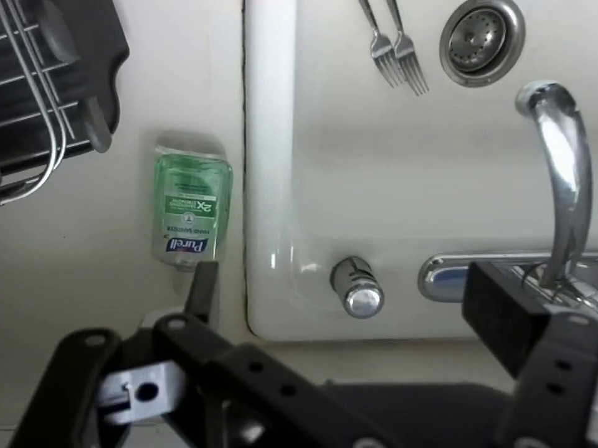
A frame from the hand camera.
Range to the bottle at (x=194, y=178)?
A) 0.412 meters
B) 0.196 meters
A
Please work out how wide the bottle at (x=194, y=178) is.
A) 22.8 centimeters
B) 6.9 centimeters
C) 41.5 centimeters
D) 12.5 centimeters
B
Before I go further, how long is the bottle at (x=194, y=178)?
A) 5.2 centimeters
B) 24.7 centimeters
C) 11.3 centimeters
C
